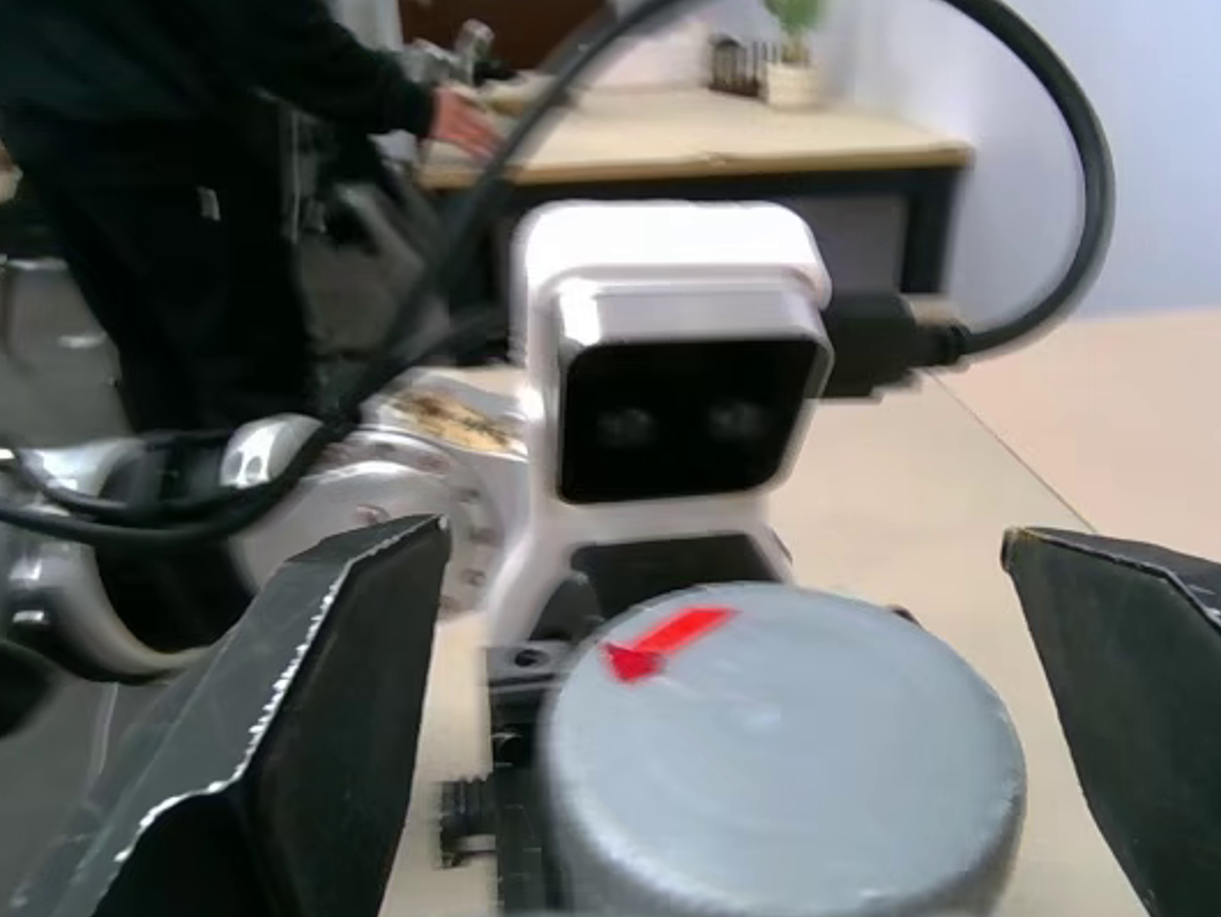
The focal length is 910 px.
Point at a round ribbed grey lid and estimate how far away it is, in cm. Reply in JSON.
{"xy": [795, 786], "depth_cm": 8.4}
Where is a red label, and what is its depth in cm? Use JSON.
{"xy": [636, 662], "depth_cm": 10.1}
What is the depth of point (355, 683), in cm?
7.2
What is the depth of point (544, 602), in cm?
16.1
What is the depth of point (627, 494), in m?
0.153
